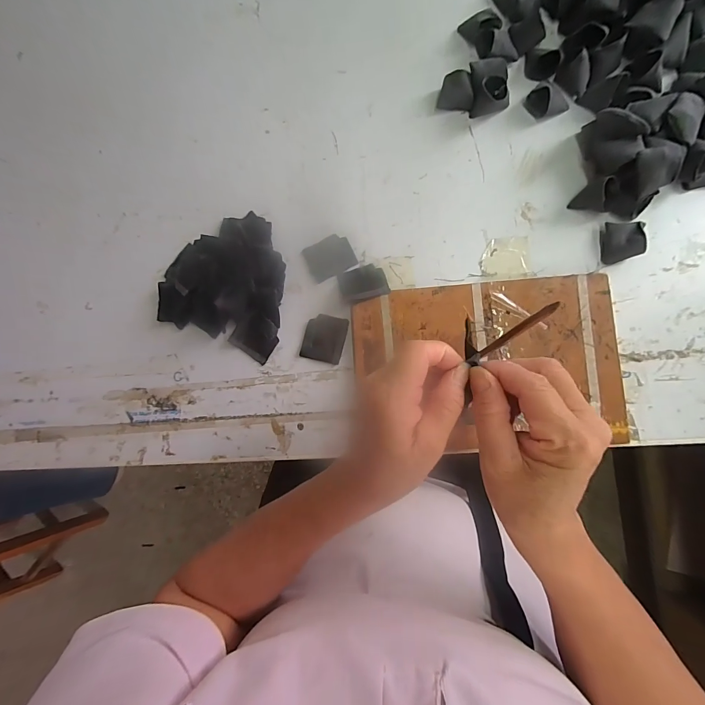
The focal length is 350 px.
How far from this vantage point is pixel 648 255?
379mm

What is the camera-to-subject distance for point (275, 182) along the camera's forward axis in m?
0.452

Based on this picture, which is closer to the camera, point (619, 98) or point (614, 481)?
point (619, 98)

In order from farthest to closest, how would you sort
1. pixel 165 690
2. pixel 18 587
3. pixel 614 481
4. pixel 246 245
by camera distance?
1. pixel 18 587
2. pixel 614 481
3. pixel 246 245
4. pixel 165 690

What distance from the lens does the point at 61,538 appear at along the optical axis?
1.259 metres

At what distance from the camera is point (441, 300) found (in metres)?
0.391

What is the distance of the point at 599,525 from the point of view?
1.082 metres

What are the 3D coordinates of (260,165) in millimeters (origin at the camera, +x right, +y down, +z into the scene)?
(-120, -245, 458)

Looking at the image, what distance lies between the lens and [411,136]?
43.3cm

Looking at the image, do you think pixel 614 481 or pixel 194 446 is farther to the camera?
pixel 614 481

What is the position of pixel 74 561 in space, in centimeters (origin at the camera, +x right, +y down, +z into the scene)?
(-107.6, 81.0, 135.4)

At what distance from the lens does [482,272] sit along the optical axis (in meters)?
0.403

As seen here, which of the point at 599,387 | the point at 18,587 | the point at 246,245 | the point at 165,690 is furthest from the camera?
the point at 18,587

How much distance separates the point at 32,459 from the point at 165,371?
21.5cm

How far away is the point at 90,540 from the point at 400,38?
180.0cm

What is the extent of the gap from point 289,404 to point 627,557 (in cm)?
119.2

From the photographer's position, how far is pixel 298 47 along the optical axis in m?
0.466

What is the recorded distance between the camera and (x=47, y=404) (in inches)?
18.48

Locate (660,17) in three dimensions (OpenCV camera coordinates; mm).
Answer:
(317, -345, 360)

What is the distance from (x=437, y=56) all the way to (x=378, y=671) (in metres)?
0.609

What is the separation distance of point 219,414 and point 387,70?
48.1cm

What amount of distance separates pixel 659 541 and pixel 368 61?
120.7 centimetres

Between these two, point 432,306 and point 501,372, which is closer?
point 501,372
